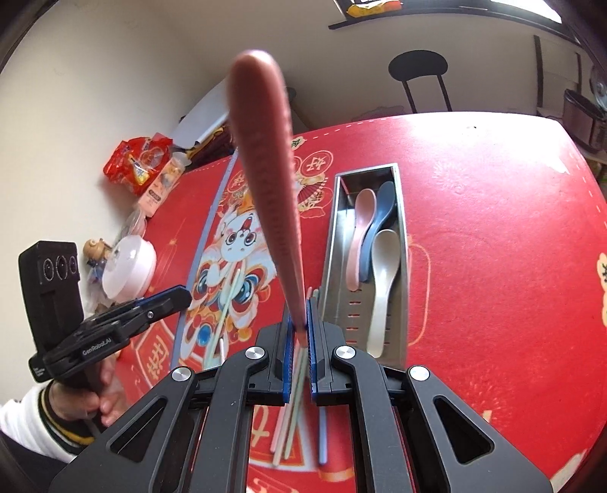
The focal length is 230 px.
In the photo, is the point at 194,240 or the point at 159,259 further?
the point at 159,259

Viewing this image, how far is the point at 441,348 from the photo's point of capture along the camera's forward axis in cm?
19.9

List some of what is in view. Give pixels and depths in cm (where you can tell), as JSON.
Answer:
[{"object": "pink chopstick", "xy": [266, 152]}, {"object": "pink spoon", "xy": [359, 235], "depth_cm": 30.1}, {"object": "blue spoon", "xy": [381, 212], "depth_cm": 30.1}, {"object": "white lidded bowl", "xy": [129, 266], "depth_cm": 48.3}, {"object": "white spoon", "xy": [383, 273], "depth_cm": 25.5}]

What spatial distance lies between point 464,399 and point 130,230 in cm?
94.5

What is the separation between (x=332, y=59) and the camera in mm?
839

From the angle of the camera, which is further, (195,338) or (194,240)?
(194,240)

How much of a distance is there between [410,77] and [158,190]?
3.507ft

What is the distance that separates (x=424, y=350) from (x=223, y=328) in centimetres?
29.1

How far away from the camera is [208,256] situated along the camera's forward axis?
46.4 centimetres

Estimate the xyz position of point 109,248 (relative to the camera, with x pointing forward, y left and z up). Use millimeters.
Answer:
(685, 733, 12)

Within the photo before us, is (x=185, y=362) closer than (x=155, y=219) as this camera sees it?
Yes

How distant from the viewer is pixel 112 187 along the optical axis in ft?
2.33

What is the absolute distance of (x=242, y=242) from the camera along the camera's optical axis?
0.43 m

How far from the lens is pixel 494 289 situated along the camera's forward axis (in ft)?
0.64

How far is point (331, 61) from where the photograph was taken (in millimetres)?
848

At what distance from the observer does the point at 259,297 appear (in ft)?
1.14

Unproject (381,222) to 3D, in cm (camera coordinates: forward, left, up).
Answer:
(29.2, -10.7, 3.9)

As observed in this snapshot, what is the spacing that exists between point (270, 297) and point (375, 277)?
6.21 inches
